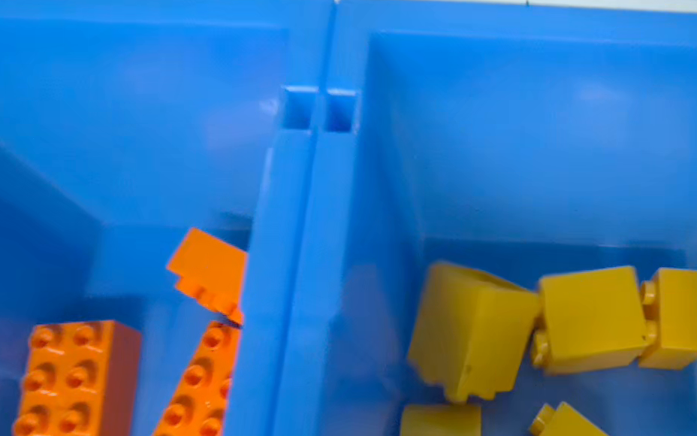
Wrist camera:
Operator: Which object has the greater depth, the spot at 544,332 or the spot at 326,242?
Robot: The spot at 544,332
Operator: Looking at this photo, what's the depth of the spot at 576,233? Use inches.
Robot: 8.4 inches
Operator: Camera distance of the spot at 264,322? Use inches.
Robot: 4.8 inches
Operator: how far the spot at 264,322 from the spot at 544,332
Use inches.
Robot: 4.5 inches
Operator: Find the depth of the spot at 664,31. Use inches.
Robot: 5.3 inches
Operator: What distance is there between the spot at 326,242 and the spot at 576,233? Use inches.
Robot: 5.3 inches
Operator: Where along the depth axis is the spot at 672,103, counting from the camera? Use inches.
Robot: 5.7 inches
